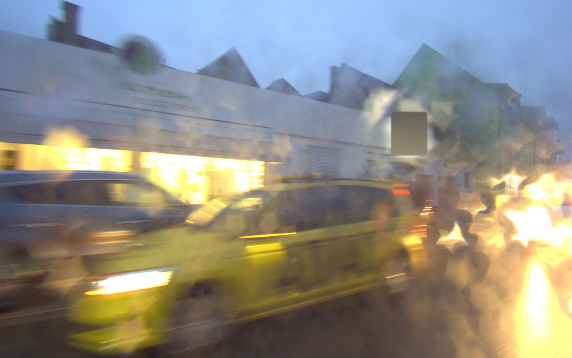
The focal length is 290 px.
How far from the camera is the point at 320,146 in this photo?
39.6 feet

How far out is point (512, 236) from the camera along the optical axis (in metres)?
8.10

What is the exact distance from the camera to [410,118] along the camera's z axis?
1372 cm

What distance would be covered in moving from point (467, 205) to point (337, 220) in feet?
64.7

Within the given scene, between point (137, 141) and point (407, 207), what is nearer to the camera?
point (407, 207)

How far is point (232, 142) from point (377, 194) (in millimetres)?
5659

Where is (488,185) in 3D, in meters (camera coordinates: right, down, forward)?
(15.08, 0.30, 22.14)

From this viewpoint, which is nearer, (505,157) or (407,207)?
(407,207)

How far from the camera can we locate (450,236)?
9.20 metres

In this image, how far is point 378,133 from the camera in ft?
45.5

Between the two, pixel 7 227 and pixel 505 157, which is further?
pixel 505 157

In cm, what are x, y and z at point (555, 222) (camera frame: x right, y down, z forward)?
(685, 101, 751)

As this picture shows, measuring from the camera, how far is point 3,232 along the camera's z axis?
353cm

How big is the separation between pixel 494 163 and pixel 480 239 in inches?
653

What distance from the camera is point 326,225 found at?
3.52 m

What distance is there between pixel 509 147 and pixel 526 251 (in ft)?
68.9

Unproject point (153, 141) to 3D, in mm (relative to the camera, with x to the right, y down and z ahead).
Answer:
(-3532, -1000, 7689)

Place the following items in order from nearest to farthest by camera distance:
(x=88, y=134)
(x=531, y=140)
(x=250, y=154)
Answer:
(x=88, y=134)
(x=250, y=154)
(x=531, y=140)

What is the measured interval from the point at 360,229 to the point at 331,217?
0.42 meters

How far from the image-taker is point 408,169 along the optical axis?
480 centimetres

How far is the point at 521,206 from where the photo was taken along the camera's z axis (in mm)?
8289

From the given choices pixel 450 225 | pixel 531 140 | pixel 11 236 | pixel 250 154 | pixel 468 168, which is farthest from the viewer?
pixel 531 140

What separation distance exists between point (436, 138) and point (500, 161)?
15.7 meters
